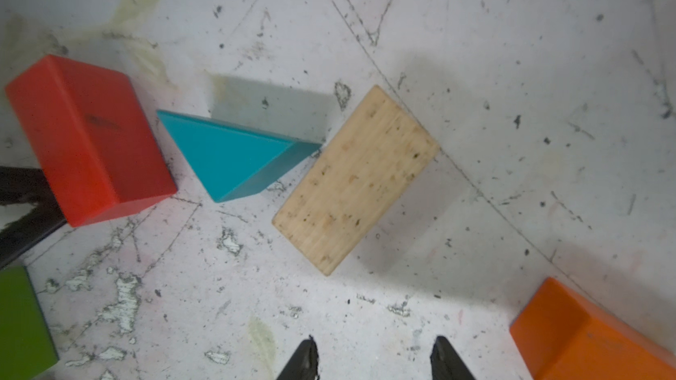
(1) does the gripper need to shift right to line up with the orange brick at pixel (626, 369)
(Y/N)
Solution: Y.
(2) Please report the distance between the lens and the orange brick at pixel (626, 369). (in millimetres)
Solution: 90
